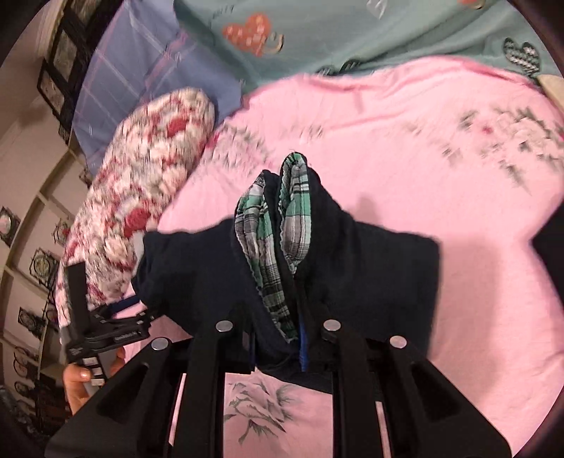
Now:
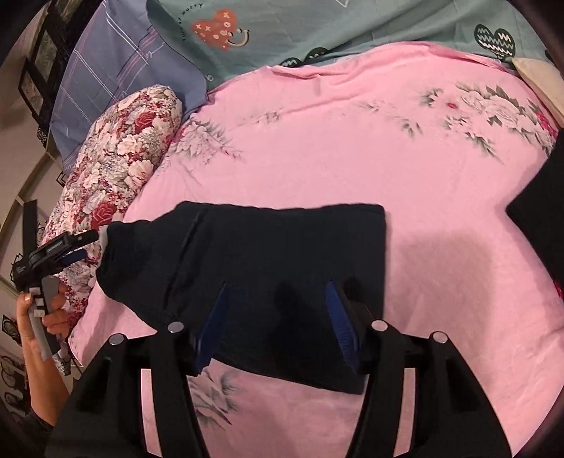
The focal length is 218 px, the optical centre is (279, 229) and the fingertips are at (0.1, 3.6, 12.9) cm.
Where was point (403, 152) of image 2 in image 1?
[443, 179]
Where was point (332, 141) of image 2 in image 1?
[379, 163]
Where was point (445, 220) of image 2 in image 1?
[478, 250]
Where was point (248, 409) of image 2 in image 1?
[304, 419]
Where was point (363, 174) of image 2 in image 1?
[409, 200]
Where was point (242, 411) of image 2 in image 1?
[297, 421]
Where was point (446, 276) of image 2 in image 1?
[476, 302]
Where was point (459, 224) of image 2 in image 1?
[490, 254]
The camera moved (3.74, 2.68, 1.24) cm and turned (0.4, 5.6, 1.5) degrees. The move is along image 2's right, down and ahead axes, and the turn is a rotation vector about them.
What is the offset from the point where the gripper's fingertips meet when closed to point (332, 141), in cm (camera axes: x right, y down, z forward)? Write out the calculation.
In image 1: (379, 163)
Lens distortion: large, but it has little effect on this depth
Corrected for the turn = (379, 163) rotated by (-0.4, -5.6, -1.5) degrees = (352, 165)
Parallax in y = 165 - 141 = 24 px
Pixels from centre = 165 - 229 = -64 px
Depth = (focal length · move down - pixels from centre · move ahead) / parallax = (218 · 2.68 - (-64) · 1.24) / 24 = (584.24 - (-79.36)) / 24 = 663.6 / 24 = 27.7 cm
Right of the camera ≈ 7.3 cm
Down from the camera ≈ -12.1 cm
From the fingertips = (right, down, depth) - fingertips = (7.3, -12.1, 27.7) - (0.1, 3.6, 12.9) = (7.2, -15.7, 14.8) cm
Would closing now pinch that exact spot? no
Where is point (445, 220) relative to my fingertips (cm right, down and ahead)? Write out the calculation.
In image 1: (478, 250)
Lens distortion: too large to triangulate
Estimated depth ≈ 15.7 cm
Right of the camera ≈ 15.3 cm
Down from the camera ≈ -0.8 cm
From the fingertips = (right, down, depth) - fingertips = (15.3, -0.8, 15.7) - (0.1, 3.6, 12.9) = (15.2, -4.4, 2.8) cm
Would closing now pinch that exact spot? no
